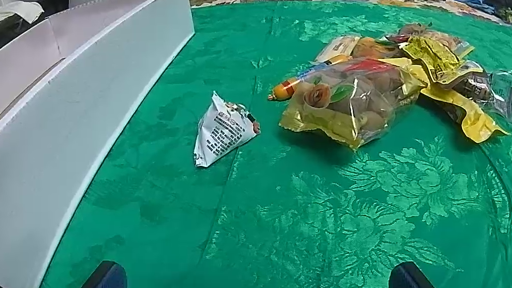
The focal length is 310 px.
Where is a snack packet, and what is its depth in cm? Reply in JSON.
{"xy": [228, 126], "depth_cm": 24.0}
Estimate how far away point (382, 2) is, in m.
0.854
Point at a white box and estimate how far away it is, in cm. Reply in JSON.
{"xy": [9, 154], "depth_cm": 15.0}
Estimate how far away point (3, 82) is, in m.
0.376
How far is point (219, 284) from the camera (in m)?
0.173
